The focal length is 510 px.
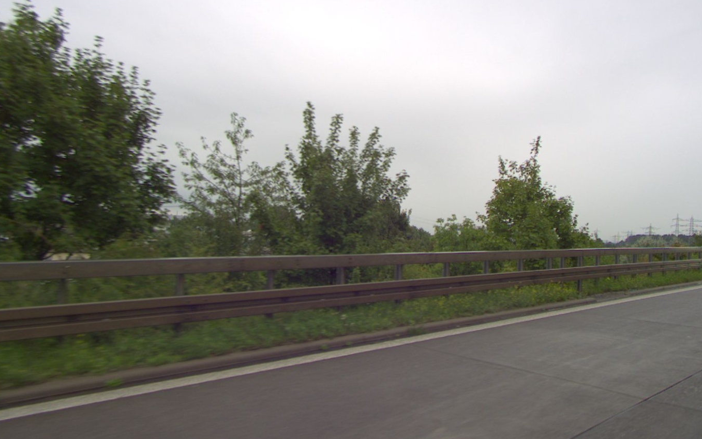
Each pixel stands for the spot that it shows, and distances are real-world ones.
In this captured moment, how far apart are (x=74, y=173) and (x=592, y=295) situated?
12665 millimetres

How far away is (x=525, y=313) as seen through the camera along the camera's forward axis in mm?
9672

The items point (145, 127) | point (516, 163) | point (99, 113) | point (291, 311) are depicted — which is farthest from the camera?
point (516, 163)

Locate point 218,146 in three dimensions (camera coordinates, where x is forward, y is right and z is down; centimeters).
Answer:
(1754, -453, -238)

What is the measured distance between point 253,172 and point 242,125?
2.37 m

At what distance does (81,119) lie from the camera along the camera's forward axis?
452 inches

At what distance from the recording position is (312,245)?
1360 centimetres

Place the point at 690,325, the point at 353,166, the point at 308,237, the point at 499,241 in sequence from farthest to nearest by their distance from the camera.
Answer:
the point at 499,241, the point at 353,166, the point at 308,237, the point at 690,325

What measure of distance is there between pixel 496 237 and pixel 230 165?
11.9 meters

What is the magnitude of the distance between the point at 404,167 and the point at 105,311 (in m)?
10.7

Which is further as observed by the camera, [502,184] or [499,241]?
[502,184]

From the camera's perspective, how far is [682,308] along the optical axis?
10603mm

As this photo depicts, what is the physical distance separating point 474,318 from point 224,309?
4560 millimetres

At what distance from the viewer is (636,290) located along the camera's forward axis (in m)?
13.8

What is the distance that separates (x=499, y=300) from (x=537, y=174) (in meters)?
14.7

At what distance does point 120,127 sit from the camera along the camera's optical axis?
1162cm

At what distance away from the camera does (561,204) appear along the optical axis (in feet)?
71.6

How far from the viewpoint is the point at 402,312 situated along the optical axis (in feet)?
27.5

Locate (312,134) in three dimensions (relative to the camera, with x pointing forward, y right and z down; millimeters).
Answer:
(15203, -1147, -2413)

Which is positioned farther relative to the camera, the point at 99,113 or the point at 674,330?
the point at 99,113

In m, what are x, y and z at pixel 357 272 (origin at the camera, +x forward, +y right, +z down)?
(14.42, 0.18, 1.44)

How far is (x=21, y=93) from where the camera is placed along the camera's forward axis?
9722mm

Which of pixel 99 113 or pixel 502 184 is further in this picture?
pixel 502 184
